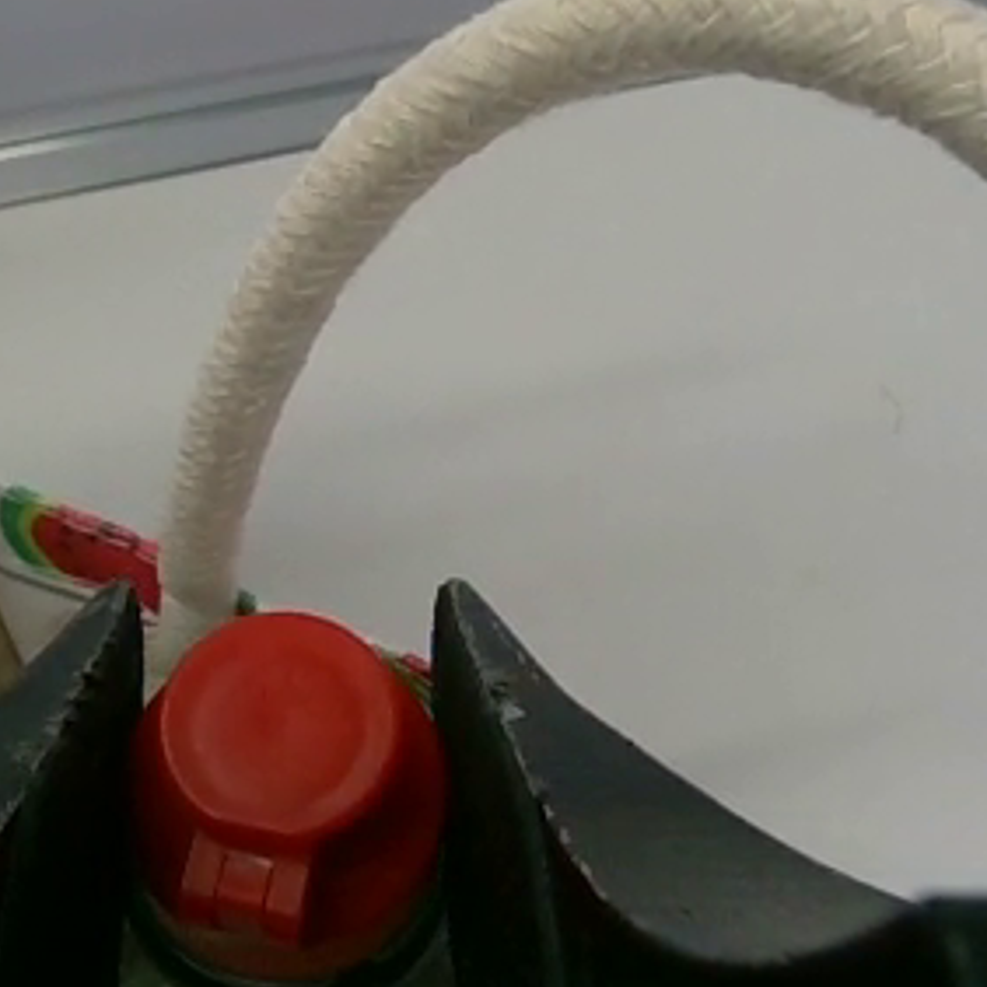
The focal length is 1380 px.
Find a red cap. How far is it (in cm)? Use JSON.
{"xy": [281, 754], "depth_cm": 11.5}
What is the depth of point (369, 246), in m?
0.13
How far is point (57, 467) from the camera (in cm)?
38.0
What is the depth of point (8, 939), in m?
0.08
